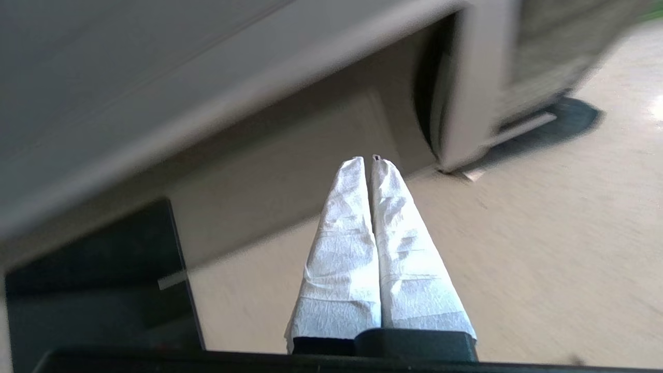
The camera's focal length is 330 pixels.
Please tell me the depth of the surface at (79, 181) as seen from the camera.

150 mm.

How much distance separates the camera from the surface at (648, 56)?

358 mm.

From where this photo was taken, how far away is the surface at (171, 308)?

426 mm.

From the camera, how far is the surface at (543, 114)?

346 mm.

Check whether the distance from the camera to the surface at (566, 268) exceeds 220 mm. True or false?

True.

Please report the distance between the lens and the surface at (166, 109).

141 mm.

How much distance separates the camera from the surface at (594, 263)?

332 mm.

